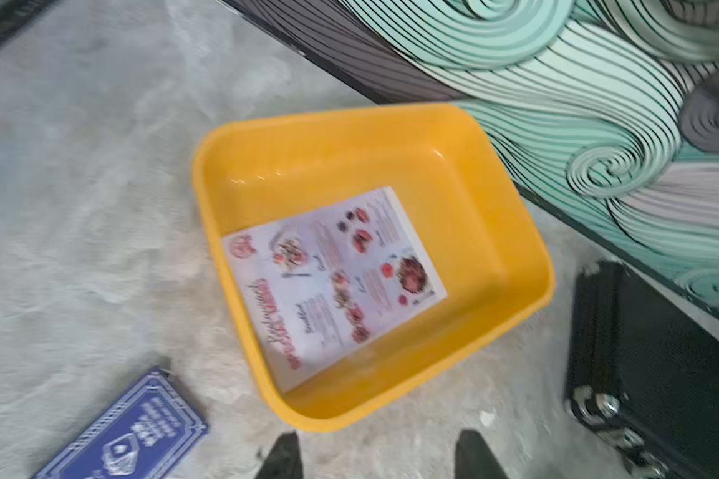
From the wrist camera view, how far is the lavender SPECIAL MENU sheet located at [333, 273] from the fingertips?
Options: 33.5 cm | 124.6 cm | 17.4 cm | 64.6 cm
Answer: 33.5 cm
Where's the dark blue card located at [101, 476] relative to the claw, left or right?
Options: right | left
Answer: left
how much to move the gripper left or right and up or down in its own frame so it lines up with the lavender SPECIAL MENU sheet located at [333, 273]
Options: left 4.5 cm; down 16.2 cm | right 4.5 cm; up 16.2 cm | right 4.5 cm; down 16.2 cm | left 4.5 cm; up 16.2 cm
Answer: left 4.5 cm; down 16.2 cm
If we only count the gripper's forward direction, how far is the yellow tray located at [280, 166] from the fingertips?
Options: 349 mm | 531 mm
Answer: 349 mm
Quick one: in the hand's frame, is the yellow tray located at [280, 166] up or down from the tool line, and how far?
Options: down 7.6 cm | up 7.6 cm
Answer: down 7.6 cm
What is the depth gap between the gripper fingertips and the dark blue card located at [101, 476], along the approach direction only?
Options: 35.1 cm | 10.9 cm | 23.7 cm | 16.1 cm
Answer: 10.9 cm
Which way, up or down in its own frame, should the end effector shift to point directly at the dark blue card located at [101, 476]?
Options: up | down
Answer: down
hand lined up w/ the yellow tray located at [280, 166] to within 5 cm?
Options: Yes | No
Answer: No
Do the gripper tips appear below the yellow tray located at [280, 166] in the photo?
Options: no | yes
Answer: yes
